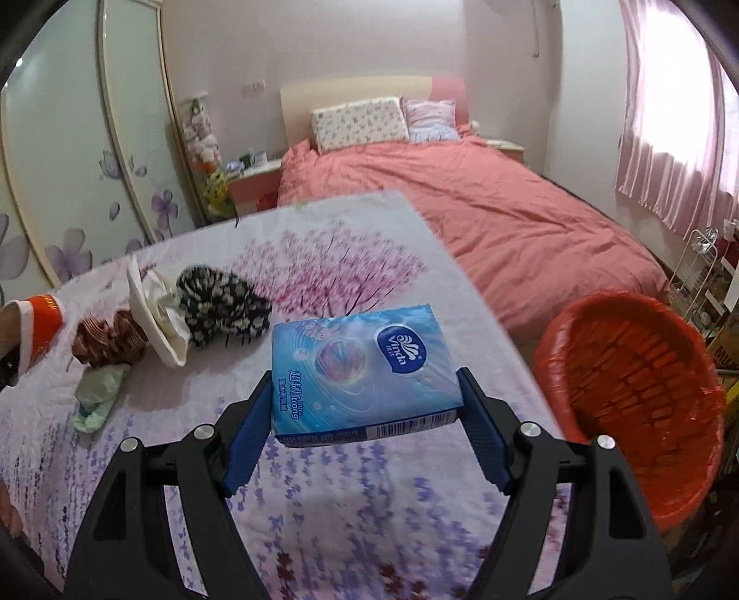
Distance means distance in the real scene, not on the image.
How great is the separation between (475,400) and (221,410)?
191 millimetres

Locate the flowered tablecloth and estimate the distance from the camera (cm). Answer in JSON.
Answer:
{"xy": [370, 508], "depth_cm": 13.6}

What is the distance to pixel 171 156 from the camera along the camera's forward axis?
1565 mm

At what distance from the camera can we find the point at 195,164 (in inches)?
68.15

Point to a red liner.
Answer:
[638,416]

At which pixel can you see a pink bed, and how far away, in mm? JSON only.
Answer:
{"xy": [508, 222], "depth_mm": 925}

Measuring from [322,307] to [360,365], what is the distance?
170 millimetres

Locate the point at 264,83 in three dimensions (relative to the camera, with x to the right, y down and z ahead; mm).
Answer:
(-807, -1659, 1600)

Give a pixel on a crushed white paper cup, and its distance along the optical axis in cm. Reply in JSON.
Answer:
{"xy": [153, 323], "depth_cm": 18.0}

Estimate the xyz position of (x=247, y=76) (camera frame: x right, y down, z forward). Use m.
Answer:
(-0.938, -1.714, 1.520)

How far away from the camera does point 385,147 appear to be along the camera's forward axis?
176.8cm

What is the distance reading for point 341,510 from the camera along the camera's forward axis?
0.136 meters

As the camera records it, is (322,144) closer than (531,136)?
Yes

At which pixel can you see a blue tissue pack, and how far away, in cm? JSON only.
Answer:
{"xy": [360, 360], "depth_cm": 10.7}

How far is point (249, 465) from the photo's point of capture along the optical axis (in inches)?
2.86

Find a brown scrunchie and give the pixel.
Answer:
(106, 342)

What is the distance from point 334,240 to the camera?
36.0cm

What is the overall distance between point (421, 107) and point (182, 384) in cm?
234.9

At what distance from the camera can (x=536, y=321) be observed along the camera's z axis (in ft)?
1.972

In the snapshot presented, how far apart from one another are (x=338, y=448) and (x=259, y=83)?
7.886 feet

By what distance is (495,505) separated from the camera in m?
0.126

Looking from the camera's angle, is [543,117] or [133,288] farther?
[543,117]

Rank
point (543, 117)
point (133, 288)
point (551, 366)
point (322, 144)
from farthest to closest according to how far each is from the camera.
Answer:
point (543, 117)
point (322, 144)
point (551, 366)
point (133, 288)
